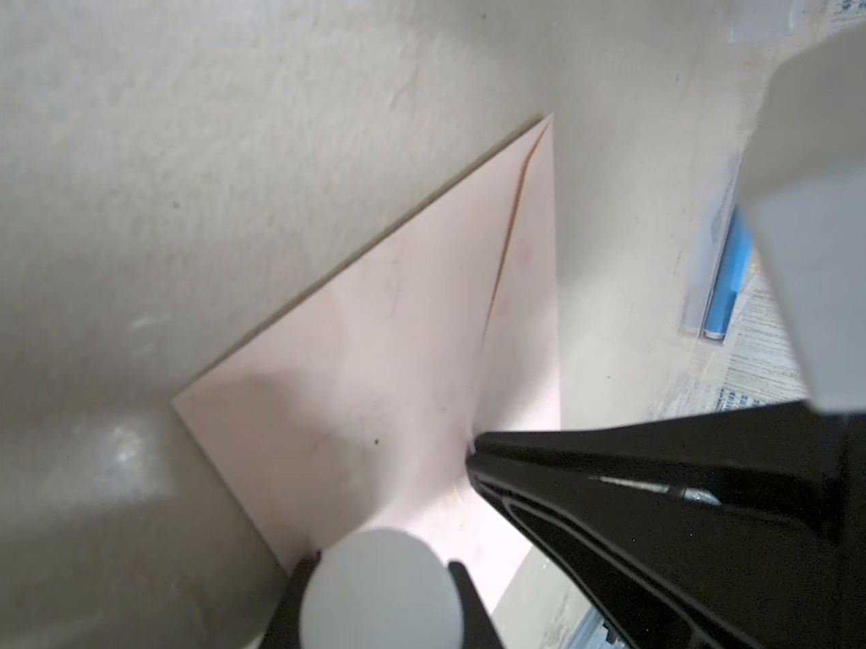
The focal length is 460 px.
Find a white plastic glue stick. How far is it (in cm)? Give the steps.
Pixel: (379, 608)
Edges: (300, 639), (462, 639)
Span in pixels = 462 - 300 = 162 px
Actual span ≈ 2.2 cm
Depth = focal length * actual span / span in pixels = 460 * 2.2 / 162 = 6.2 cm
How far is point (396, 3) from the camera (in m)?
0.078
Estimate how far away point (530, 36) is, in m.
0.108
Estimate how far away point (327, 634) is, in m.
0.062
